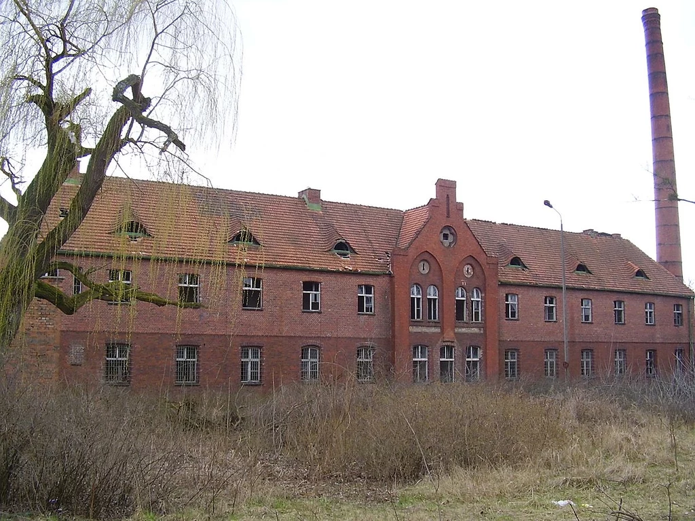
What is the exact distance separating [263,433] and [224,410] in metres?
2.43

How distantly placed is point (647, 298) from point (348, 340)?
18718 millimetres

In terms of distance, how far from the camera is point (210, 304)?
540 inches

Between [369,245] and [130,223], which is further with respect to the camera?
[369,245]

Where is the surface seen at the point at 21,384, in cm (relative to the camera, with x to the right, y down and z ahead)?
(-502, 191, 1177)

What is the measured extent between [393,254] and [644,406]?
41.2 feet

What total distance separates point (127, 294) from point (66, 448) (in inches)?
118

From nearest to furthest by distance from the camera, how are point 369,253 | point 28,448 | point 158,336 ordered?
1. point 28,448
2. point 158,336
3. point 369,253

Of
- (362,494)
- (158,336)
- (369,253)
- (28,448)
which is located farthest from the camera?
(369,253)

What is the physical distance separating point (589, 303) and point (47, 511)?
32.2m

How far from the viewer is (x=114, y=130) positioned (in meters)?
11.5

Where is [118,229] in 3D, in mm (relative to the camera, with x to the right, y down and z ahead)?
(-3570, -481, 11906)

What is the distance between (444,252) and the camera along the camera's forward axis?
33375mm

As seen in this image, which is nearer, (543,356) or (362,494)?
(362,494)

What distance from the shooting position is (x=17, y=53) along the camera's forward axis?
11.1 meters

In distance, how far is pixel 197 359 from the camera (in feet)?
89.5

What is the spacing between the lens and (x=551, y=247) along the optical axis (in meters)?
39.6

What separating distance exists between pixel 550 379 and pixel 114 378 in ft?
60.3

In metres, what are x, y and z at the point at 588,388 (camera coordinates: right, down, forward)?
(8.40, 4.45, 26.59)

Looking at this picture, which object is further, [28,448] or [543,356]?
[543,356]

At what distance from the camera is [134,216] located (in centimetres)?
1209

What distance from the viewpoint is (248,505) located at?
11453mm

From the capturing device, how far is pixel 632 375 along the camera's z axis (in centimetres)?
3550
